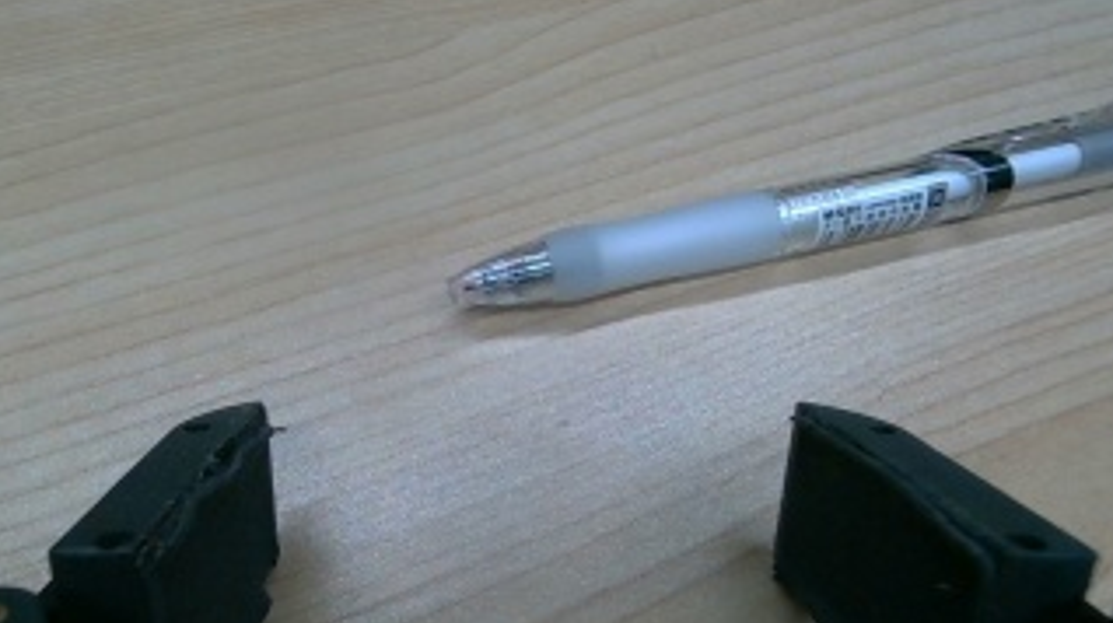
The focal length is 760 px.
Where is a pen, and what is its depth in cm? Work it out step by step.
Location: (1100, 148)
Endpoints: (819, 185), (833, 246)
Size in pixels = sqrt((833 - 819)^2 + (246 - 185)^2) = 63 px
Real size: about 1.1 cm
Distance = focal length * real size / size in pixels = 760 * 1.1 / 63 = 13.3 cm
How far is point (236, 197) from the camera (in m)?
0.141
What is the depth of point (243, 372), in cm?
12.2
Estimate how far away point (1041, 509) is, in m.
0.111
